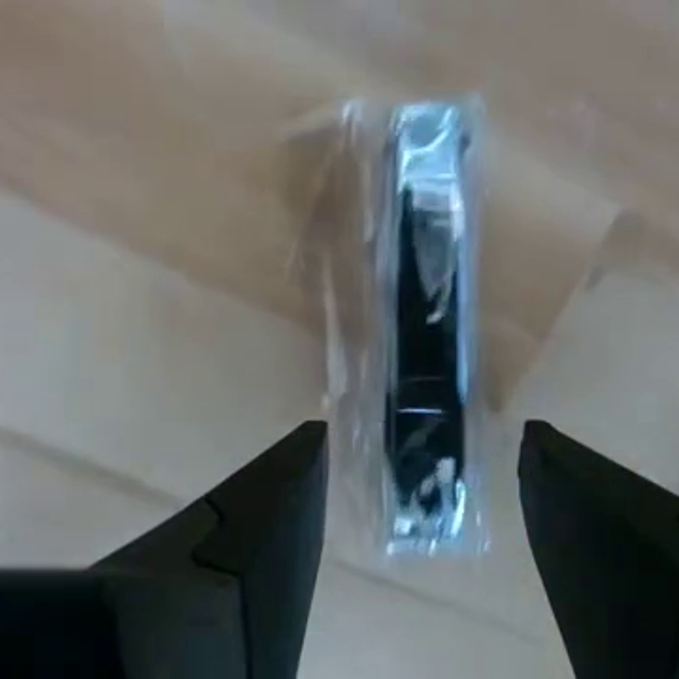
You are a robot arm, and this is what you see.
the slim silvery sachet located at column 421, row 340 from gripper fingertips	2 cm
